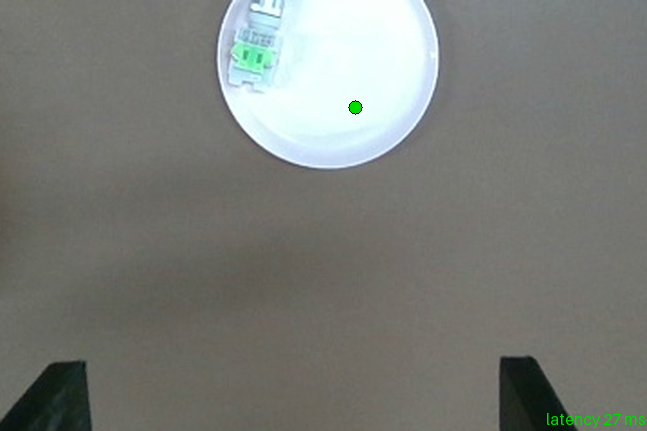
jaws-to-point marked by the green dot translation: 0.03 metres right, then 0.02 metres up, then 0.44 metres forward
